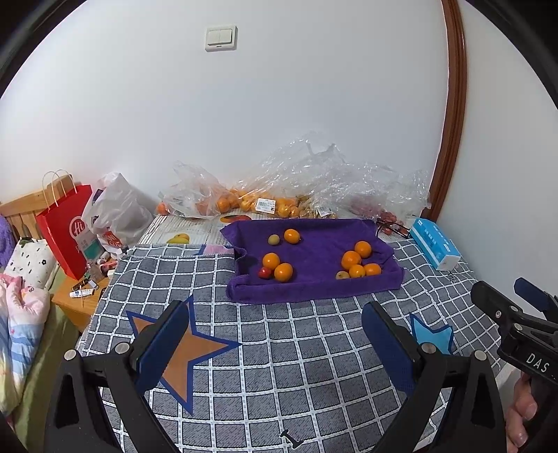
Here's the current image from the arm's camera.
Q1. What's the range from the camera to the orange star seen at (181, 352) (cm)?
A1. Around 25.7 centimeters

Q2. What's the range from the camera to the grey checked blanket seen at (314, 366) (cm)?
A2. Around 25.8 centimeters

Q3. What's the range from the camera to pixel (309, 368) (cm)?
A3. Around 25.5 centimeters

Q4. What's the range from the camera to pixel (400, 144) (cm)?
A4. Around 57.5 centimeters

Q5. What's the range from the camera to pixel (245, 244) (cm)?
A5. Around 46.2 centimeters

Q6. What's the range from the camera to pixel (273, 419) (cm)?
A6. Around 19.5 centimeters

